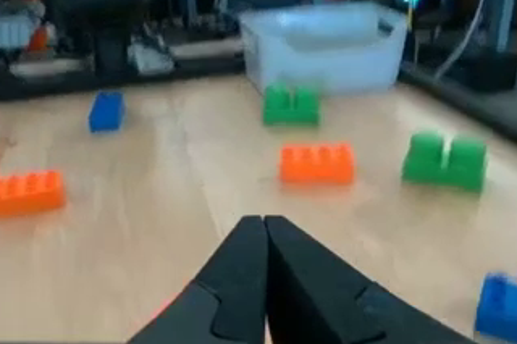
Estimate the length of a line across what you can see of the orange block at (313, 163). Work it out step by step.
True span: about 6.2 cm
Opposite edges: (280, 163), (353, 163)
Span in the image = 353 - 280 = 73 px
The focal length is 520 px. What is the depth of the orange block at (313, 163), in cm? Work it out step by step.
Distance = focal length * true span / span in the image = 520 * 6.2 / 73 = 44.2 cm
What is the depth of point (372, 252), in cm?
36.3
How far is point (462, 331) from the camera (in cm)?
29.3
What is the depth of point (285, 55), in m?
0.610
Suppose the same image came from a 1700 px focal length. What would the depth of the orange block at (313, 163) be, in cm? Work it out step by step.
Distance = focal length * true span / span in the image = 1700 * 6.2 / 73 = 144.4 cm
